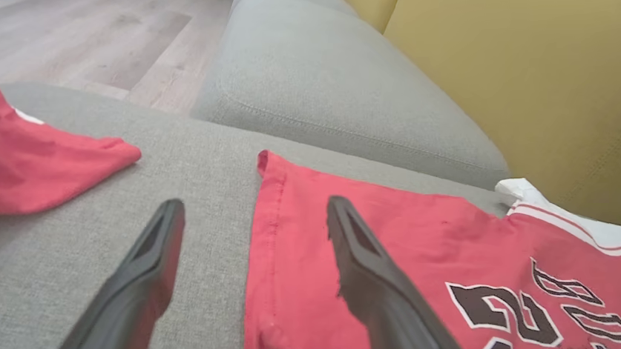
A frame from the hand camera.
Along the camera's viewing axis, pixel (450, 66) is 1.035 m out.
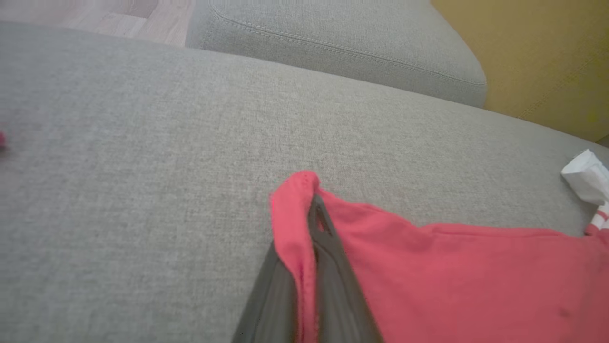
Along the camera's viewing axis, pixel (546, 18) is 0.390 m out.
